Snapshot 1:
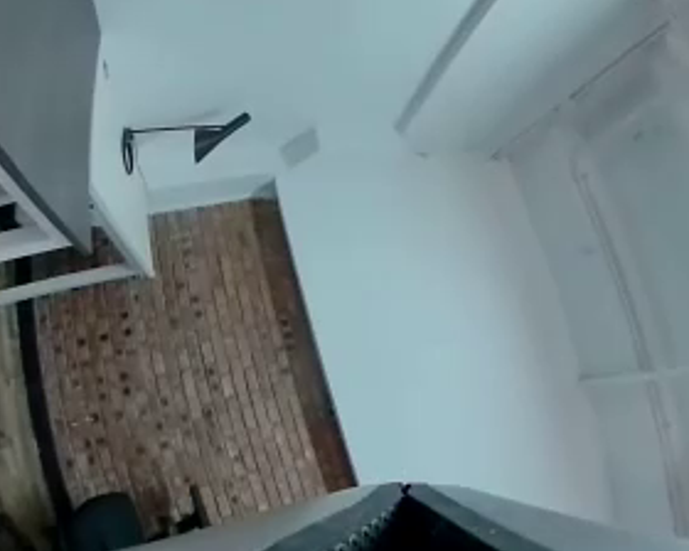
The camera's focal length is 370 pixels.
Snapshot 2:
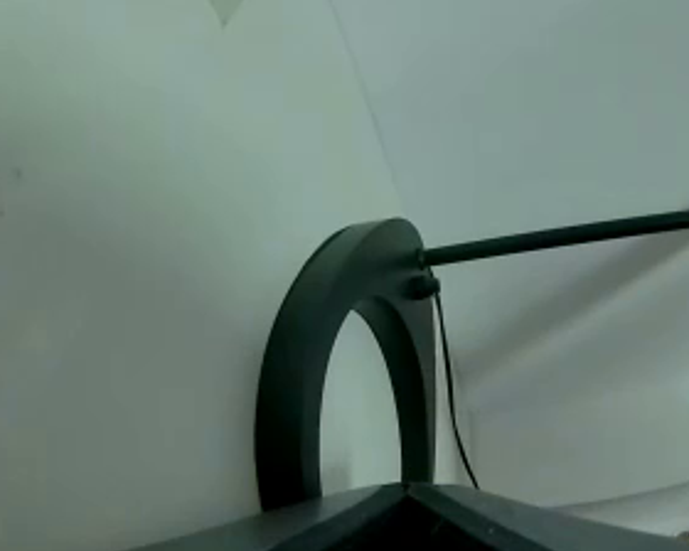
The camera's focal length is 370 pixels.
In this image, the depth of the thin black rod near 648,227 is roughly 15 cm.
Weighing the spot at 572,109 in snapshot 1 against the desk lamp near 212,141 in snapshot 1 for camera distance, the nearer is the desk lamp near 212,141 in snapshot 1.
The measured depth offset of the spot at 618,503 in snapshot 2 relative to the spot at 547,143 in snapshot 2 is 7 cm.
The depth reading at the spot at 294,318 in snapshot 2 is 11 cm.
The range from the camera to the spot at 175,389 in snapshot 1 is 156 cm.
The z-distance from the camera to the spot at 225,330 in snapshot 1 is 171 cm.
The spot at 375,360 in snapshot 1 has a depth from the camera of 171 cm.
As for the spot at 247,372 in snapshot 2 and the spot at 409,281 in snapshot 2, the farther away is the spot at 409,281 in snapshot 2.
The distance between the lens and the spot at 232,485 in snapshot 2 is 8 cm.
